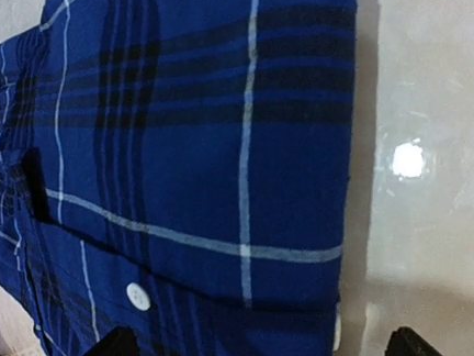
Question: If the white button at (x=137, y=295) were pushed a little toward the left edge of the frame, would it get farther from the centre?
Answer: yes

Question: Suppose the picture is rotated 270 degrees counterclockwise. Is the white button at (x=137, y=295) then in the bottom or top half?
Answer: top

